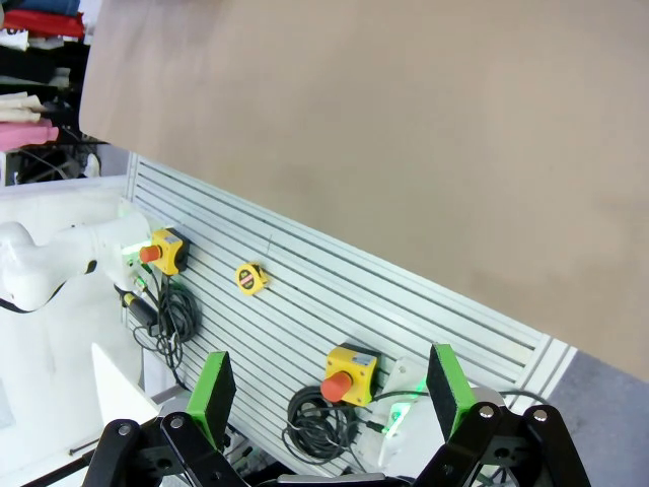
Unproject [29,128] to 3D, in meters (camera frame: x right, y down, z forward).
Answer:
(-1.344, -0.558, 1.231)

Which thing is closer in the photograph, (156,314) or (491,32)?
(491,32)

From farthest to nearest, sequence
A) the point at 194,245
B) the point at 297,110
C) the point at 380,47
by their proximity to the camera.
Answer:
1. the point at 194,245
2. the point at 297,110
3. the point at 380,47

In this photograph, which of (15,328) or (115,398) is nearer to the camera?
(115,398)

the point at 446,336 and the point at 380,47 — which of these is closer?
the point at 380,47

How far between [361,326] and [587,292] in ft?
1.209

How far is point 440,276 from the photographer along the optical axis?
372mm

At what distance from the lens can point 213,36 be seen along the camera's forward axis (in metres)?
0.475

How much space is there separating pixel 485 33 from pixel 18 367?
2250 millimetres

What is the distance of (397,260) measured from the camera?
39.5 centimetres

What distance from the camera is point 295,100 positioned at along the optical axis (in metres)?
0.423

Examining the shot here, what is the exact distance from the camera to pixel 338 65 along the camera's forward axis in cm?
38.5

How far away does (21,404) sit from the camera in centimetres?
144.1

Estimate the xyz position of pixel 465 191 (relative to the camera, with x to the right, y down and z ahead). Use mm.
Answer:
(141, -58, 342)

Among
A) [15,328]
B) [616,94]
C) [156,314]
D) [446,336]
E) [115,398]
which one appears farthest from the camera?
[15,328]

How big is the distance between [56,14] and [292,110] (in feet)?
5.193

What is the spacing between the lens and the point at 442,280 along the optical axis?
37.1cm

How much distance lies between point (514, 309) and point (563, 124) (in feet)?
0.619

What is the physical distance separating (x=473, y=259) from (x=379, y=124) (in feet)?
0.563

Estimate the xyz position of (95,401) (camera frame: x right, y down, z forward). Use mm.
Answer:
(-1546, 1027, 2017)

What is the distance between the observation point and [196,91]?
51.0cm

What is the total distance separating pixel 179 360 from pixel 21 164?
3009 millimetres

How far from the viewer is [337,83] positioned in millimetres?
390
